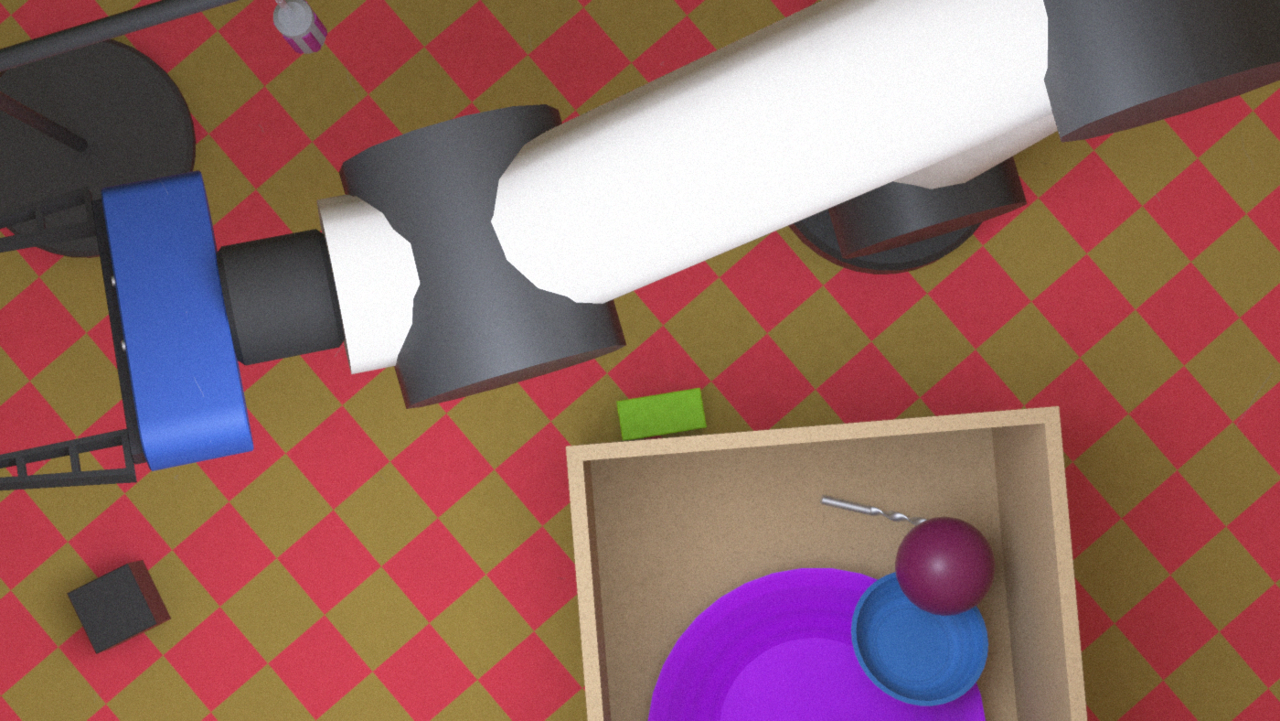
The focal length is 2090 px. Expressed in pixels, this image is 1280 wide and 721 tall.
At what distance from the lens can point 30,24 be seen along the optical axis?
1282 millimetres

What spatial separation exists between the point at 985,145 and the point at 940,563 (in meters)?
0.28

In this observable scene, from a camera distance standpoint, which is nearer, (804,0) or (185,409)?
(185,409)

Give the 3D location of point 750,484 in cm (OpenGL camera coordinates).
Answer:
(6.7, -7.5, -126.6)

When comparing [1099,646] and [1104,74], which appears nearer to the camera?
[1104,74]

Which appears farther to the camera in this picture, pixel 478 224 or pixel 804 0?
pixel 804 0

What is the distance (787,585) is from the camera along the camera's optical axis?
4.079ft

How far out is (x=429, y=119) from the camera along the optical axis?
1.28m

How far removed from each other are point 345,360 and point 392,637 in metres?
0.17

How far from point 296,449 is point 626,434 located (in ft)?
0.66

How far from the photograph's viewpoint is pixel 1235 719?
49.72 inches

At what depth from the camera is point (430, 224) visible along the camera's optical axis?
930 millimetres

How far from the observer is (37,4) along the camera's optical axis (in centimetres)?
128.3

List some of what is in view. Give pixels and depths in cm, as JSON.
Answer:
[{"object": "block", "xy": [661, 414], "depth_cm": 125.6}]

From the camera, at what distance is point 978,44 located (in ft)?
2.69

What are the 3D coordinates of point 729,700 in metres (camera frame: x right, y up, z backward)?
(0.053, -0.204, -1.256)

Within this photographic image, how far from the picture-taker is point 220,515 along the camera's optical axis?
1.27 meters

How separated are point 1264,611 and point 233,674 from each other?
24.57 inches
